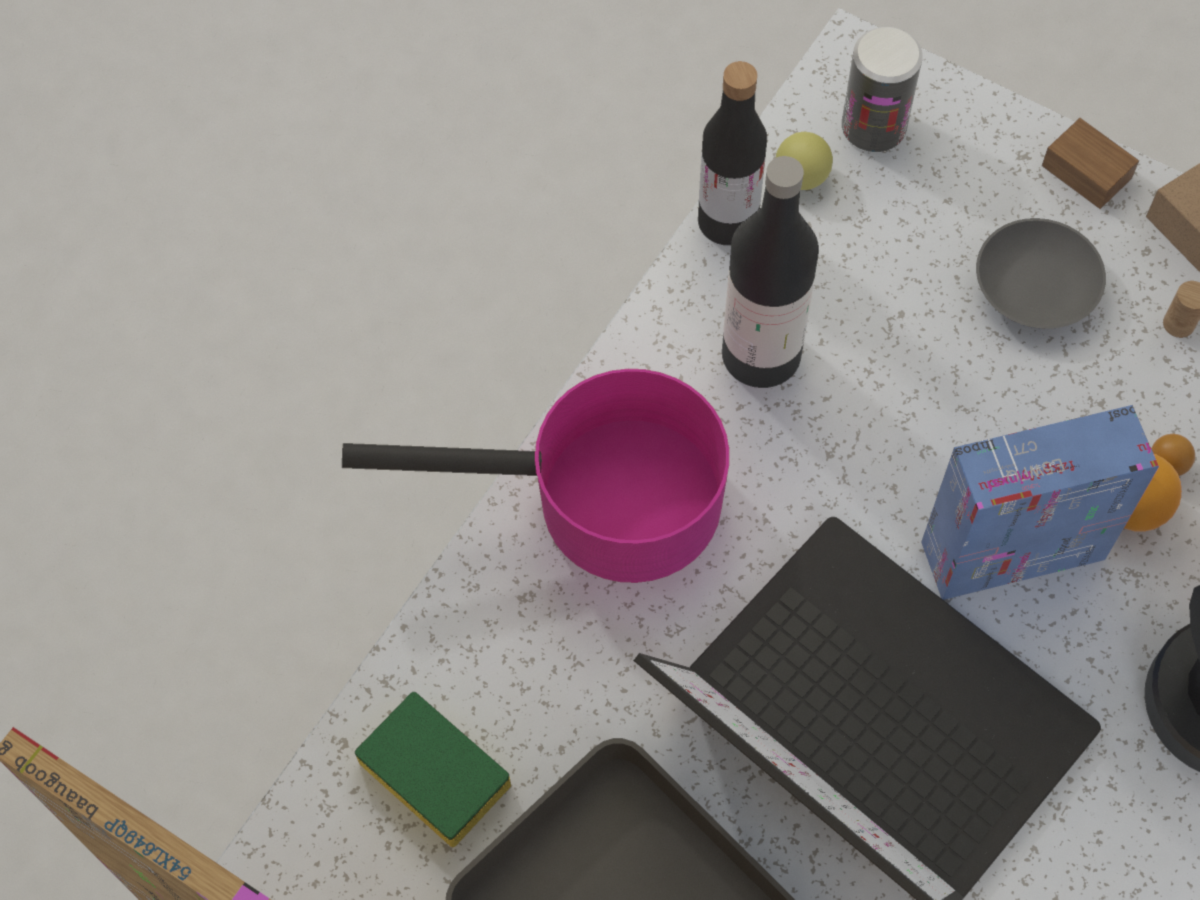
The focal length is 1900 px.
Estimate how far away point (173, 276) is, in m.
2.934
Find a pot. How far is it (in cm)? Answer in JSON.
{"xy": [607, 472], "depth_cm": 175.3}
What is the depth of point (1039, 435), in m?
1.551
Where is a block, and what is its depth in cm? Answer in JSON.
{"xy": [1090, 163], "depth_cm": 186.2}
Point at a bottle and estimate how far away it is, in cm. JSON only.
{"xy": [770, 283], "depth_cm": 162.7}
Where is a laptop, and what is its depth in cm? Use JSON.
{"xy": [884, 713], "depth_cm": 163.9}
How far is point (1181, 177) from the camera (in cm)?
183.4
